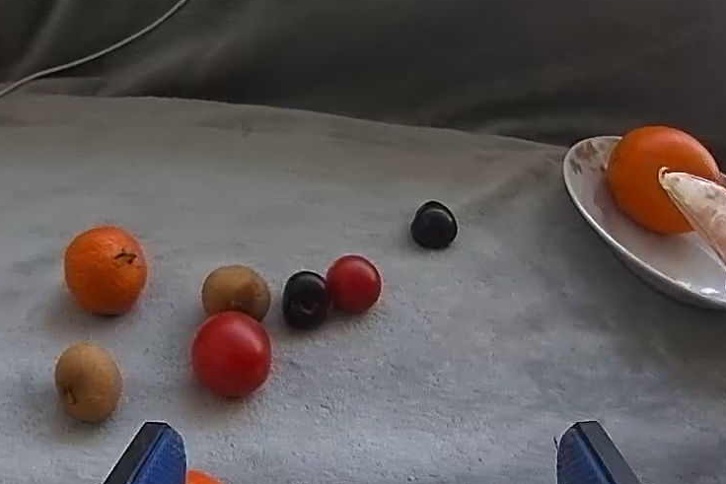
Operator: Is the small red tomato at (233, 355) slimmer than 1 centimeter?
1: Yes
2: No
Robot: 2
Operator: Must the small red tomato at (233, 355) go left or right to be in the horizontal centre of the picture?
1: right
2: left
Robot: 1
